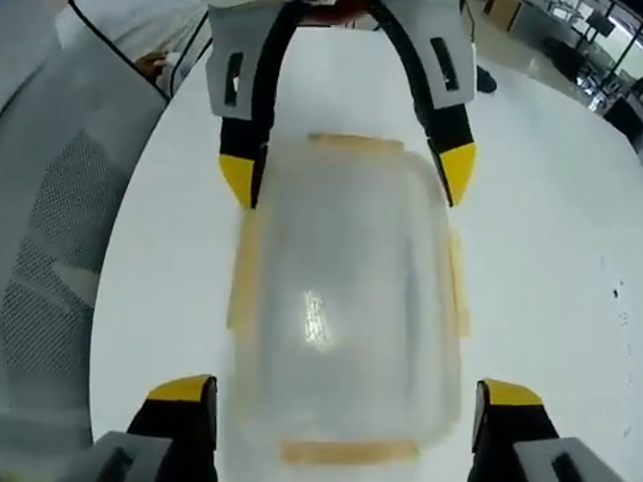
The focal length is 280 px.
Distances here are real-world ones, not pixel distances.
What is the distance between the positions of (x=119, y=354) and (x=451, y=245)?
29.5 cm

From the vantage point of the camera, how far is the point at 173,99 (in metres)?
0.298

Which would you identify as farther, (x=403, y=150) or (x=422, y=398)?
(x=403, y=150)

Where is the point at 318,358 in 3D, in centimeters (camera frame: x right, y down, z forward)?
(-0.3, 8.1, 17.9)

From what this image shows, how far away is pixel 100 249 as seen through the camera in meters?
0.225

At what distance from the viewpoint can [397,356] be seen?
0.591 feet

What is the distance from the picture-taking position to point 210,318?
188 mm

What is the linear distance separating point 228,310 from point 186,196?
114mm

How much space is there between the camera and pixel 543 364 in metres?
0.173

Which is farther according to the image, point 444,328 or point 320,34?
point 320,34

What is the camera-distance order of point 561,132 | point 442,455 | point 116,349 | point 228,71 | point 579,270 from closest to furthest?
point 228,71 < point 442,455 < point 116,349 < point 579,270 < point 561,132

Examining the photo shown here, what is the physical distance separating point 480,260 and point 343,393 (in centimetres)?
15.9

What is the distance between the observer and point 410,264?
0.690 feet

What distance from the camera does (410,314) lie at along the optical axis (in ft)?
0.635

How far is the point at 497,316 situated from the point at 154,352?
0.910 ft

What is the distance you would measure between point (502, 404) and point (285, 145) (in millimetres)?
263

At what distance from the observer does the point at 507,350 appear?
18.0 centimetres

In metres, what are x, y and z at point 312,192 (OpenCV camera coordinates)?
(-0.008, -0.041, 0.236)

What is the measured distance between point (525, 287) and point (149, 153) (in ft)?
1.339

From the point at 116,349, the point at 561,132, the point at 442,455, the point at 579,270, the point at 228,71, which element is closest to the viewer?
the point at 228,71

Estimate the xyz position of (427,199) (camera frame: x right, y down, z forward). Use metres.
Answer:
(0.096, -0.038, 0.238)

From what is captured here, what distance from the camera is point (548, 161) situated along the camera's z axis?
0.932 feet
